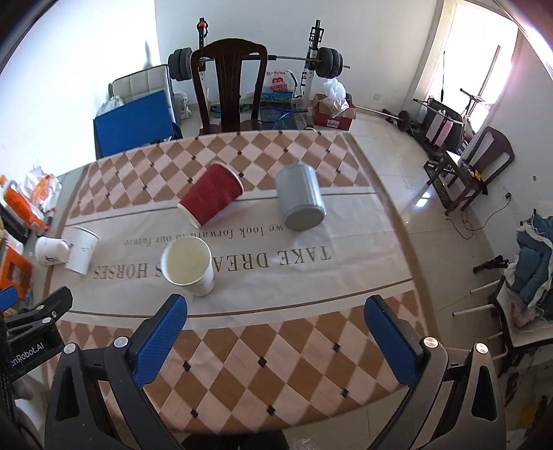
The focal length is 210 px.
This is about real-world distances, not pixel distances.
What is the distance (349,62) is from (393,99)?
911 mm

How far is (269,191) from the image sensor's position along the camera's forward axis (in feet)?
1.54

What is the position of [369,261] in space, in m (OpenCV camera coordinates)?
(0.194, 0.053, 0.400)

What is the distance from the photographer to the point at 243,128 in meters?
1.18

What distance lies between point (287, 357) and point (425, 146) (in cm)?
294.8

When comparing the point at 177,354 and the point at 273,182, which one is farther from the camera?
the point at 273,182

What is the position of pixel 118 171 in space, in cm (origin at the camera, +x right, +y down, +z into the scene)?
(-45.9, -18.7, 48.5)

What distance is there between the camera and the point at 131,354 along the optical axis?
6.0 centimetres

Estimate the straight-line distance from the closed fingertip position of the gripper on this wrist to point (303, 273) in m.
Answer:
0.26

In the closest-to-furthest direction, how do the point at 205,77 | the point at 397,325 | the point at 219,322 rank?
the point at 397,325
the point at 219,322
the point at 205,77

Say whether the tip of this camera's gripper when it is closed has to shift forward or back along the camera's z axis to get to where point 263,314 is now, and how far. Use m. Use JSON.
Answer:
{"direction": "forward", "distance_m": 0.208}

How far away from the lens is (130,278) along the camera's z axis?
0.34 meters

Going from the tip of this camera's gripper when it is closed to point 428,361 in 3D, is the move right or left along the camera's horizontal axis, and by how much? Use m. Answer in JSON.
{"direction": "right", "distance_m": 0.058}

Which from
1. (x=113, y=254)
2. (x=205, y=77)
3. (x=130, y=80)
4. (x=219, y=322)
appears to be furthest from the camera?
(x=205, y=77)

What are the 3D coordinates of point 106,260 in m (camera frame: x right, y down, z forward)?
(-0.364, 0.054, 0.354)

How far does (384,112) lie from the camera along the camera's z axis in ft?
7.72

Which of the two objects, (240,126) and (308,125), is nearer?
(240,126)

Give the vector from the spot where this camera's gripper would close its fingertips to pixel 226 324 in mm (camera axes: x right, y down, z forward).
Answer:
(-80, 110, 194)

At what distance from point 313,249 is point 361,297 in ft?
0.43

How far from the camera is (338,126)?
1.98 m

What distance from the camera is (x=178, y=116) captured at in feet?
6.29

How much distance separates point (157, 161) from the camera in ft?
1.66

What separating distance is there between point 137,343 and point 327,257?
1.212 ft

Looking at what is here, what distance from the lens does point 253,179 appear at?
48.7 cm

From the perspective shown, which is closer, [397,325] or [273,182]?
[397,325]

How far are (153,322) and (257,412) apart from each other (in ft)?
0.96

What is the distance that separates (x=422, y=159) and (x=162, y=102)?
2615 mm
